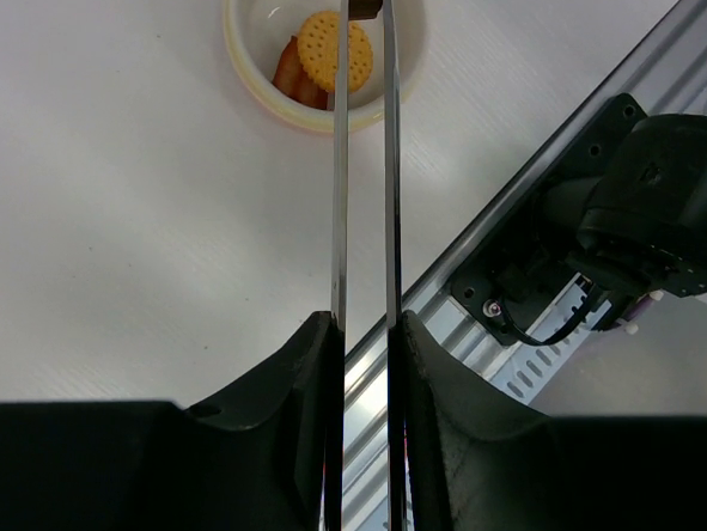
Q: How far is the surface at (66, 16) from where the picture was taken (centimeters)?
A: 27.0
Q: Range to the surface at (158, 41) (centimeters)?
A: 28.0
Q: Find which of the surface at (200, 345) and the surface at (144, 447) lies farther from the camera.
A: surface at (200, 345)
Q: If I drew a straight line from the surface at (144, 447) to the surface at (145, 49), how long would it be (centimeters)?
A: 30.6
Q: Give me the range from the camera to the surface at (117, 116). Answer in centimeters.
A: 28.2
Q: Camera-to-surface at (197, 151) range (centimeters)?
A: 29.3
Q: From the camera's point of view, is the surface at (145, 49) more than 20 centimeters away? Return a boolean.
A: True
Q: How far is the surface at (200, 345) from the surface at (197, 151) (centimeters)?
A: 12.5
